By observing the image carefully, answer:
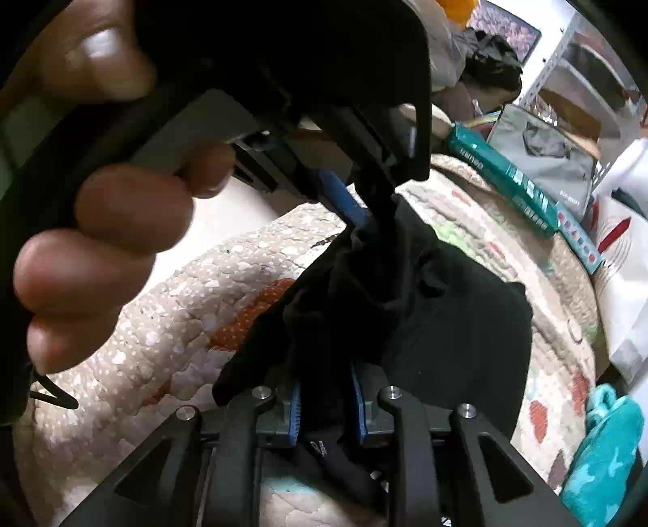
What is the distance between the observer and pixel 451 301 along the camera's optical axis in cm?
14.7

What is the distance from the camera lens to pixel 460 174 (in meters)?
0.434

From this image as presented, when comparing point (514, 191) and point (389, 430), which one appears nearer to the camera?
point (389, 430)

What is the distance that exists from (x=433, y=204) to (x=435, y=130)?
0.259 m

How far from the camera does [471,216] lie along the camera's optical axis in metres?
0.356

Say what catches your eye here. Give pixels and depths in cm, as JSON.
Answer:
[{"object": "pants", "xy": [446, 324], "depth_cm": 13.8}]

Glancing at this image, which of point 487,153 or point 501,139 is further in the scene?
point 501,139

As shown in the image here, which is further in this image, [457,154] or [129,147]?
[457,154]

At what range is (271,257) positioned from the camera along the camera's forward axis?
0.197 m

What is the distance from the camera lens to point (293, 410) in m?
0.071

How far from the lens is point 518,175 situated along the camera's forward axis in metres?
0.400

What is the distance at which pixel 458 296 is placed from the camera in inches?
5.90

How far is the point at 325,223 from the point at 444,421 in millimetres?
207

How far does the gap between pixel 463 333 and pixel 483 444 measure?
9.5cm

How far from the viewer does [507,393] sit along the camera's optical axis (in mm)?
114

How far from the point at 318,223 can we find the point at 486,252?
0.237 m

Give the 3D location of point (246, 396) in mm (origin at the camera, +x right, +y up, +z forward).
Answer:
(-25, -39, 73)

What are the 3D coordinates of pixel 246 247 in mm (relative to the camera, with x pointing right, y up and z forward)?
(-66, 26, 207)
